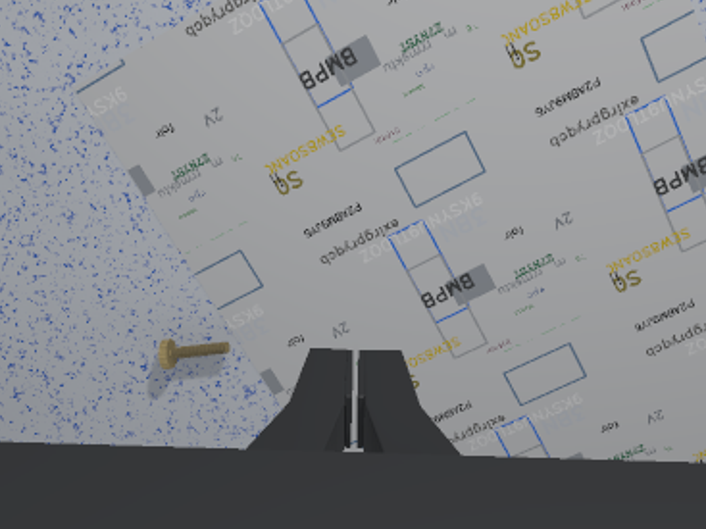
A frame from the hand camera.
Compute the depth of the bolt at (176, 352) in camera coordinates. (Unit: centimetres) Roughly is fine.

Estimated at 24 cm.

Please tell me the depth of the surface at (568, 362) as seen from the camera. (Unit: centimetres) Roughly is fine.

About 24 cm from the camera.

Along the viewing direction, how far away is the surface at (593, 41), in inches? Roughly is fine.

It's 8 in away.

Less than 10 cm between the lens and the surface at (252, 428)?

No.

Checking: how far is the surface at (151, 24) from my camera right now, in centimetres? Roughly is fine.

Close to 20 cm.

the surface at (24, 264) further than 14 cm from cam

Yes.

